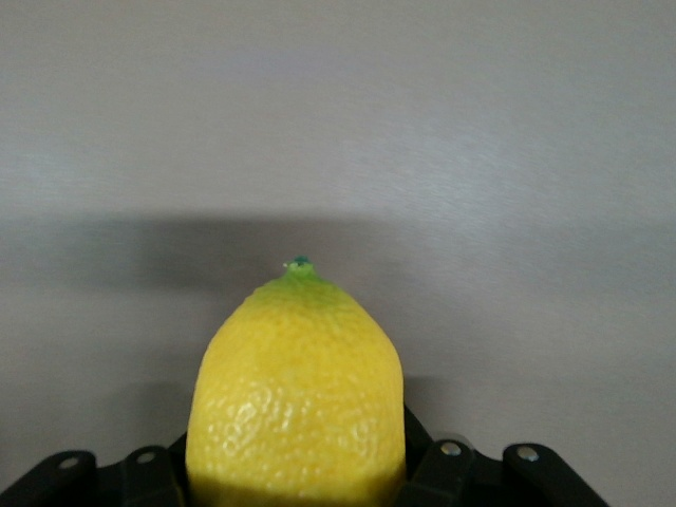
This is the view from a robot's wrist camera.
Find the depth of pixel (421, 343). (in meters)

Roughly 0.168 m from the viewpoint.

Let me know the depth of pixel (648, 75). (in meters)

Estimated at 0.158 m.

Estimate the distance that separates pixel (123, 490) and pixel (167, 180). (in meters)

~0.111 m

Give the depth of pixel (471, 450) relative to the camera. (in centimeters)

11.1 cm from the camera.

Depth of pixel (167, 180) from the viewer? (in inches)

I'd estimate 6.4 in.

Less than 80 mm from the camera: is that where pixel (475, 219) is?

No.

